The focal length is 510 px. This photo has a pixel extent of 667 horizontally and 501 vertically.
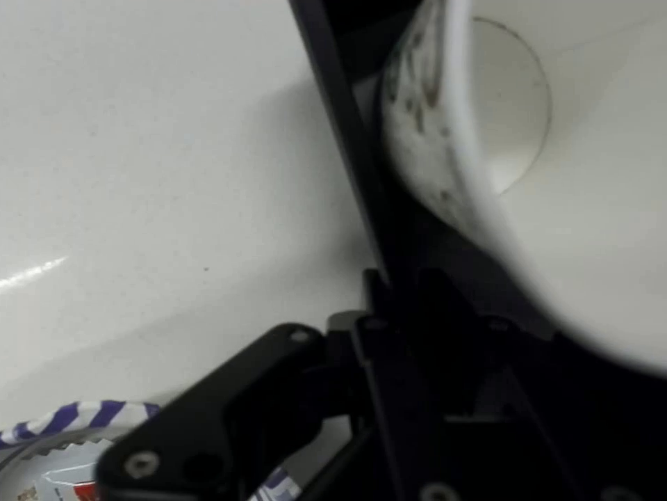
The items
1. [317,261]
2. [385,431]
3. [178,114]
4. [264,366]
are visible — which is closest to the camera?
[385,431]

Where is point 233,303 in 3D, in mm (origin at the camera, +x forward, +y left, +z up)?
(185, 37, -19)

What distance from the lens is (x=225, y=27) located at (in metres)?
0.16

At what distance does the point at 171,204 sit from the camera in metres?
0.17

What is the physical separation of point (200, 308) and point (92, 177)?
58mm

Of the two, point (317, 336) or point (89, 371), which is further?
point (89, 371)

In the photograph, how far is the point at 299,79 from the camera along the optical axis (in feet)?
0.57

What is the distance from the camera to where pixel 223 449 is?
3.39 inches

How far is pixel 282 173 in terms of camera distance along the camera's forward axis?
17.8cm

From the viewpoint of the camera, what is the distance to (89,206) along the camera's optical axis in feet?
0.55

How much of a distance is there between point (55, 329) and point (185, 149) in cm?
7.8

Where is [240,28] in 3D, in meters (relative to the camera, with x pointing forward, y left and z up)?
(0.165, 0.031, 0.072)

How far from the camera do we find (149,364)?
0.602ft

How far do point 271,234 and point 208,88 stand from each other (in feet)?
0.17

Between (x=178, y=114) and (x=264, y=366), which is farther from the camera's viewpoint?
(x=178, y=114)

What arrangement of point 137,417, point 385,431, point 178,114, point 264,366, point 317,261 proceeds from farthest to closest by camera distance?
point 317,261 > point 178,114 > point 137,417 > point 264,366 > point 385,431

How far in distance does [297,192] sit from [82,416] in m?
0.10

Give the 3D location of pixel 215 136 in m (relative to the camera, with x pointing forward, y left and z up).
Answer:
(0.171, 0.040, 0.039)

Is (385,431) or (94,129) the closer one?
(385,431)

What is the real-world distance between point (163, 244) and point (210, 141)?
39 mm

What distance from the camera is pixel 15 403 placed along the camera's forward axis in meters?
0.18

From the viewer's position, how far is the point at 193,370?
7.38 inches
